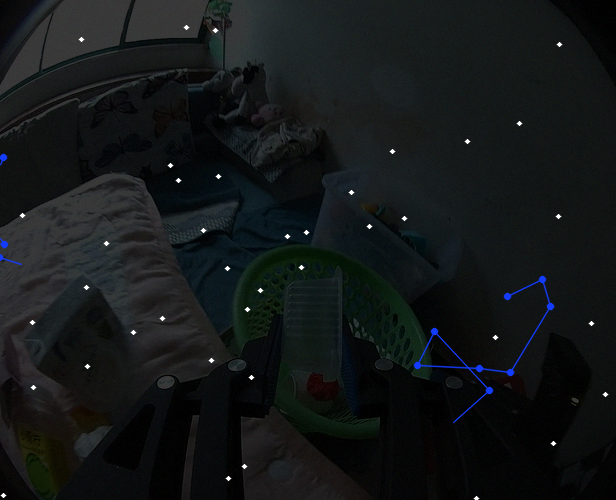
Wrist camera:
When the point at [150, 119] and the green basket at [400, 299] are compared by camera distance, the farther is the point at [150, 119].
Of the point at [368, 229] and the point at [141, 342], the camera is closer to the point at [141, 342].
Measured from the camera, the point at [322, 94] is 83 centimetres away.
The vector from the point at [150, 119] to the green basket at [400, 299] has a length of 112 centimetres.
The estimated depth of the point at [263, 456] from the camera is 16 centimetres.
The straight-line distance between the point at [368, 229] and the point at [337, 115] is 57 centimetres.
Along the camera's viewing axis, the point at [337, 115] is 84 centimetres out.
